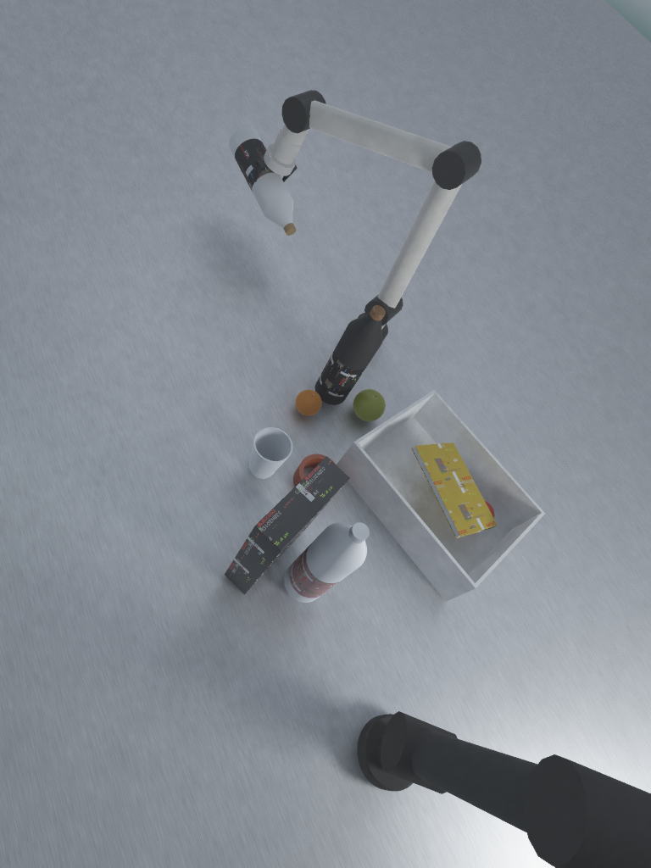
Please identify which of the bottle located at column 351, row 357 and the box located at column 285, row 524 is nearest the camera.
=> Looks like the box.
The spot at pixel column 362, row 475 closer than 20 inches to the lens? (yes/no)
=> no
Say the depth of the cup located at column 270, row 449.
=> Its depth is about 46.7 inches.
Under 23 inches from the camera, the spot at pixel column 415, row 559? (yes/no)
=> no
